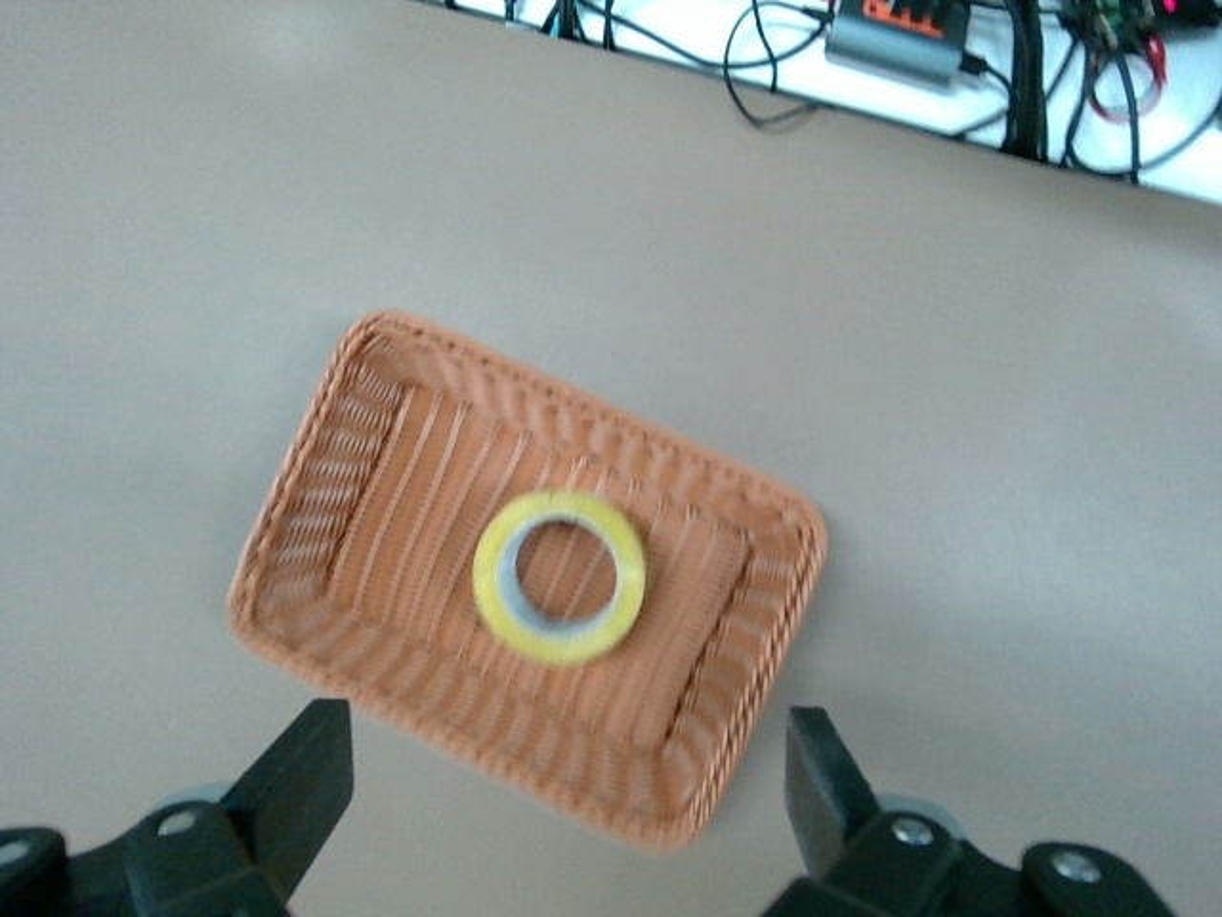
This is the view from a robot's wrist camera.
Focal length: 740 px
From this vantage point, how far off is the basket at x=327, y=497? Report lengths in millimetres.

about 521 millimetres

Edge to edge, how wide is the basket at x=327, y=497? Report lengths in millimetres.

about 245 millimetres

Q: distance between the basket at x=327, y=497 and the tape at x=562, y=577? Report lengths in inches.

about 6.9 inches

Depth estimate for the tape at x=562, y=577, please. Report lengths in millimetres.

about 535 millimetres

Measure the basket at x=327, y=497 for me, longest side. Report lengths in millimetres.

about 347 millimetres

